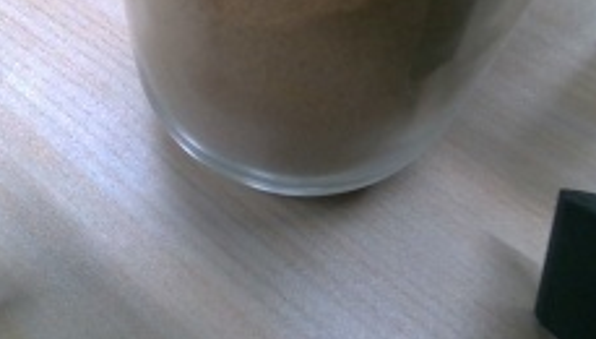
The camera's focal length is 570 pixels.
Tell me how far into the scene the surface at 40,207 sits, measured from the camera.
13.5 centimeters

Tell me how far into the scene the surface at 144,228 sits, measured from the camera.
13.7 centimeters

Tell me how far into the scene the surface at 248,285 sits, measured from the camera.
13.5 centimeters

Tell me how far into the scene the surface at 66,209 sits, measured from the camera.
13.6 centimeters

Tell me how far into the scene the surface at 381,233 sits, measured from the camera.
14.6 centimeters

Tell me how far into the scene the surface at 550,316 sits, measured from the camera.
10.4 centimeters

